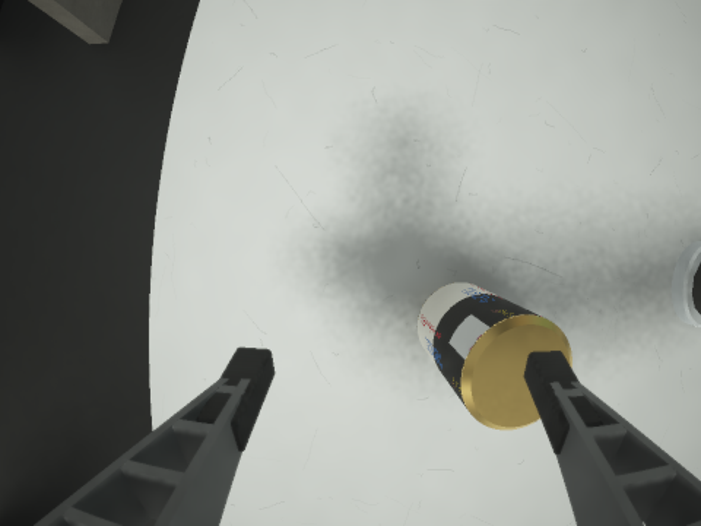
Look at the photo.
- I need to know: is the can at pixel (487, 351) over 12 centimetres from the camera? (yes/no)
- yes
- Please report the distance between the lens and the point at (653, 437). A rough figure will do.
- Roughly 34 centimetres from the viewpoint.
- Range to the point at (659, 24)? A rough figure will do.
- Close to 29 centimetres.
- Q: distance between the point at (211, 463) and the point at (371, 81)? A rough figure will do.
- Around 29 centimetres.
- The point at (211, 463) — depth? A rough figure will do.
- Close to 7 centimetres.
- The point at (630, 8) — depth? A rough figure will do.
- 29 centimetres.
